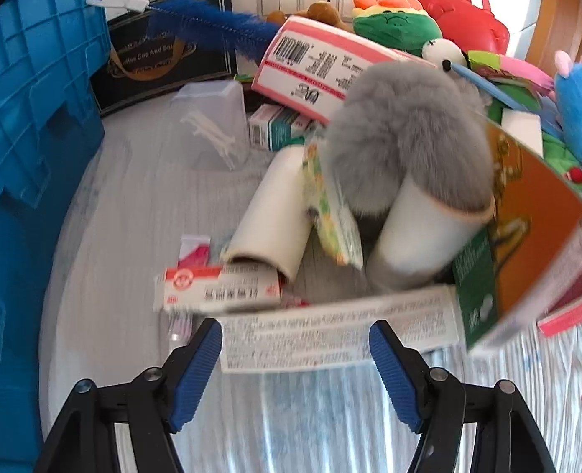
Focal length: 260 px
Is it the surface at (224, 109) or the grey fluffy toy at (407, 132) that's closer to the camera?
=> The grey fluffy toy at (407, 132)
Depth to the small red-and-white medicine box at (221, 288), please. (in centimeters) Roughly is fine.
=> Around 14 centimeters
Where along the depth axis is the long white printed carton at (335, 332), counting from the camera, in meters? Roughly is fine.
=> Around 0.12 meters
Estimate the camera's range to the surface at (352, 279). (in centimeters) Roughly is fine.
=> Around 16 centimeters
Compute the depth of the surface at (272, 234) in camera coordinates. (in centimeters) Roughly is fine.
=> Around 14 centimeters
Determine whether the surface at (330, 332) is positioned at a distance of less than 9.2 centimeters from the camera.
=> No
